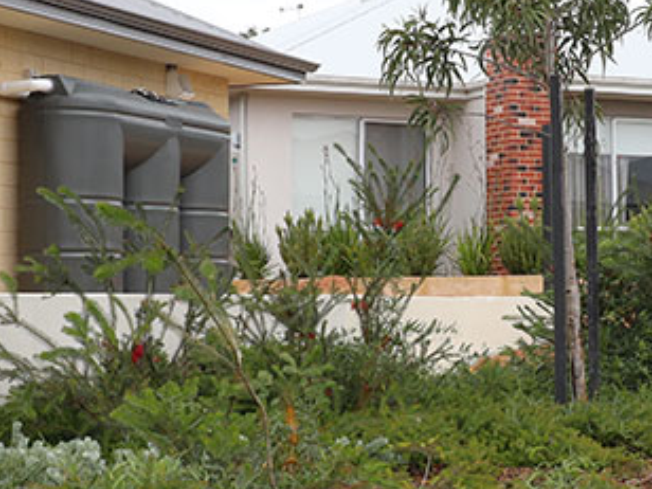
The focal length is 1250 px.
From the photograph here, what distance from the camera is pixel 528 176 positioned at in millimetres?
14858

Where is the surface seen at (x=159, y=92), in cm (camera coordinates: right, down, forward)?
(-147, -137, 1140)

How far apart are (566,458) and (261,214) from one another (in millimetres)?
10077

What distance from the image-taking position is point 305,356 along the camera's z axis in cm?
607

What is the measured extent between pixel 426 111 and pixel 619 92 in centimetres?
890

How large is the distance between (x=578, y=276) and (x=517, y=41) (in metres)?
1.53

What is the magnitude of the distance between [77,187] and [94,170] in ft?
0.60

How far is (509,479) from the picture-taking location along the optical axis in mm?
5322

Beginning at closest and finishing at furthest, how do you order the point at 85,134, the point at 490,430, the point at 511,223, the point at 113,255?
the point at 490,430
the point at 113,255
the point at 85,134
the point at 511,223

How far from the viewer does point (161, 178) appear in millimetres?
10436

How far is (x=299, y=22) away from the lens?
819 inches

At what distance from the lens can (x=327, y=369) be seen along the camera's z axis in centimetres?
608

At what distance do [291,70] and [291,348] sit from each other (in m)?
6.01

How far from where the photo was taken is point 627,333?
7477mm

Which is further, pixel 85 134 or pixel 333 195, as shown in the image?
pixel 333 195

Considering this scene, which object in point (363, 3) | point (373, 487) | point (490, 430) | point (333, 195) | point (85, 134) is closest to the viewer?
point (373, 487)

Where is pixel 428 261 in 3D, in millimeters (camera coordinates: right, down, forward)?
(903, 148, 10903)

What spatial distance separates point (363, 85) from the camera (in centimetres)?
1550

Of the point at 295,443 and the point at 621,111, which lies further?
the point at 621,111

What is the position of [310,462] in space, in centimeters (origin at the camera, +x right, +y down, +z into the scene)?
(-6, 84, 485)

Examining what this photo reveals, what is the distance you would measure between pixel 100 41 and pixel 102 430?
205 inches

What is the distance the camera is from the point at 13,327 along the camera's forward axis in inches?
266
